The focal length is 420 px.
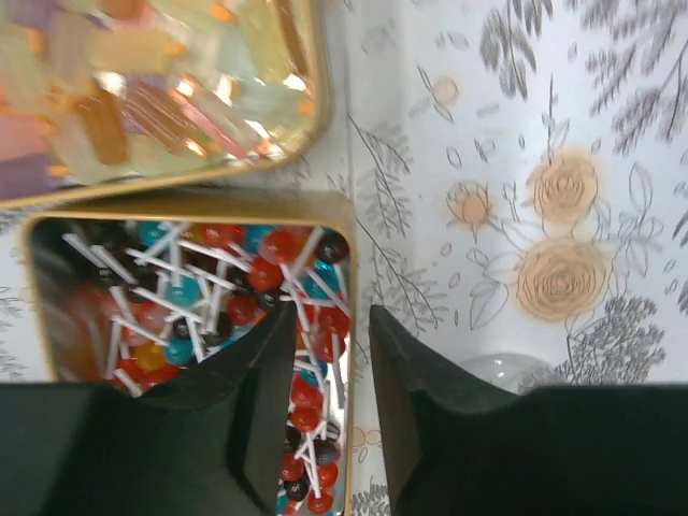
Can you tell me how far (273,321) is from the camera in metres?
0.121

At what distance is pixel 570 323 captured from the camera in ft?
0.638

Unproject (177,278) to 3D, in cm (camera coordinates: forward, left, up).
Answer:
(18.0, 6.7, -0.7)

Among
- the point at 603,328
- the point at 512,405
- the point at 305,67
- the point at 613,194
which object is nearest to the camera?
the point at 512,405

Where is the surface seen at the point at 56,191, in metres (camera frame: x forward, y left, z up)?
(0.172, 0.115, 0.029)

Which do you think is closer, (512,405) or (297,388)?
(512,405)

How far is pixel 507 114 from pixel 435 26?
0.044 m

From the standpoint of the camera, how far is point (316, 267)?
175 millimetres

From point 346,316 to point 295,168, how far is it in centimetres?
6.6

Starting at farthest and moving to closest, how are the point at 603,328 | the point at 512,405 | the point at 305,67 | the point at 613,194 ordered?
the point at 603,328 > the point at 613,194 > the point at 305,67 > the point at 512,405

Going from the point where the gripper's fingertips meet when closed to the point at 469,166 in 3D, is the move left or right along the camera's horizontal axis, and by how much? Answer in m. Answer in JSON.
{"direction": "right", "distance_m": 0.056}

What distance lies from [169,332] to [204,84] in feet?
0.355

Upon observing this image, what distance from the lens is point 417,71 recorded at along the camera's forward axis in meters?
0.162

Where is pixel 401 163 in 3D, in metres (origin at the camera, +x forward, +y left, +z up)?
(0.174, -0.027, 0.040)

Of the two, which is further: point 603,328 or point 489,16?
point 603,328

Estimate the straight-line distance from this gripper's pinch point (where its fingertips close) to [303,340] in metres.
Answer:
0.043

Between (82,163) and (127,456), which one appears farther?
(82,163)

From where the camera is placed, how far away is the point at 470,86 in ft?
0.535

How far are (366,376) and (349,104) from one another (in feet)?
0.417

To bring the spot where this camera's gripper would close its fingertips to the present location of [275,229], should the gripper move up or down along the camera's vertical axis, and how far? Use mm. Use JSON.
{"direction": "up", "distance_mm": 31}

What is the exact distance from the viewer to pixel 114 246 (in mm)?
174

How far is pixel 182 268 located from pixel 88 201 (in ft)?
0.146

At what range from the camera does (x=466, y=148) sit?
171 mm

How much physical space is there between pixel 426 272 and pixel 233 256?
8.4cm

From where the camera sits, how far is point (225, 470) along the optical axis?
0.209 feet

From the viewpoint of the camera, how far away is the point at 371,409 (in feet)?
0.708

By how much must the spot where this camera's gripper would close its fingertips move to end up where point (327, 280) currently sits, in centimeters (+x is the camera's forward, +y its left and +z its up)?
(2.7, 0.2, 1.0)
